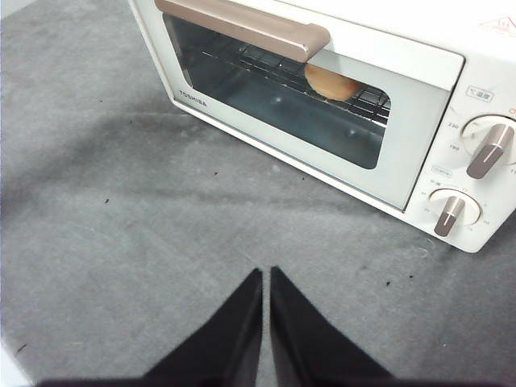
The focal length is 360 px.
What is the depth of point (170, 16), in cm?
35.6
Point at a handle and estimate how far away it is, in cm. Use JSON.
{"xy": [291, 39], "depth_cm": 22.9}
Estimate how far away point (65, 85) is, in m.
0.528
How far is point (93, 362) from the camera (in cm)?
31.4
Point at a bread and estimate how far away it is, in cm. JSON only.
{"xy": [332, 85], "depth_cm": 31.1}
